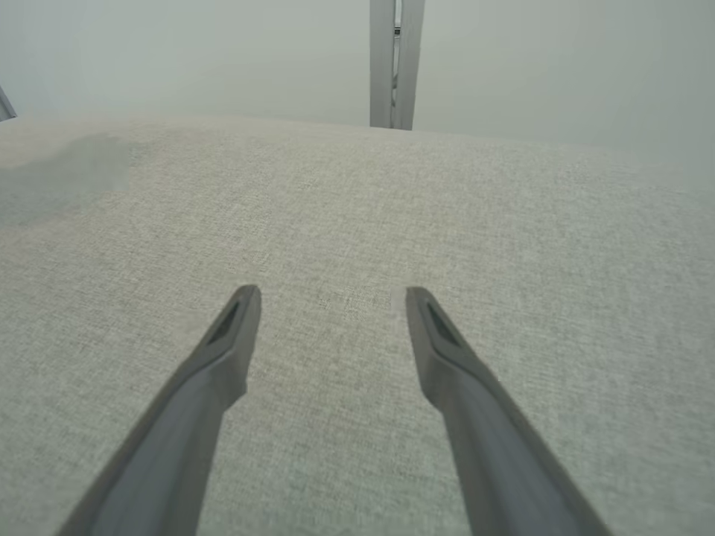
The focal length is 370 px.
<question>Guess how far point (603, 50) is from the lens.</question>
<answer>Approximately 49.7 centimetres.</answer>
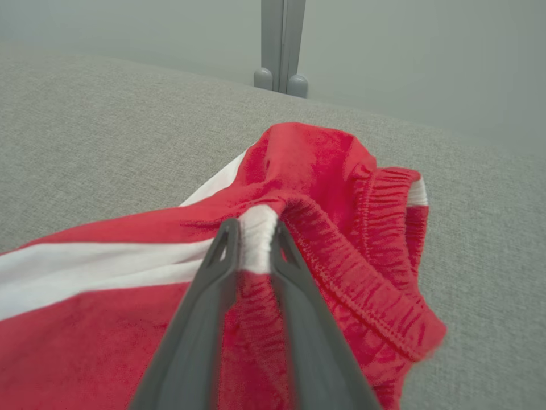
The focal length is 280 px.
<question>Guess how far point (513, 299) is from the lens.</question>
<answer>Approximately 16.0 centimetres.</answer>
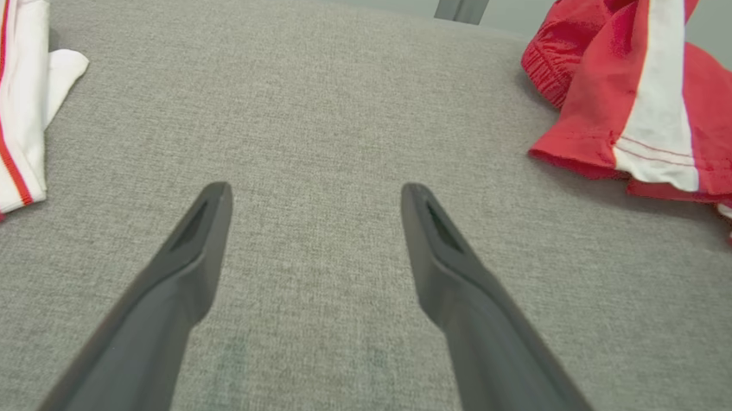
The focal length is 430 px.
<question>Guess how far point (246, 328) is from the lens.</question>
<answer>Approximately 14.5 centimetres.</answer>
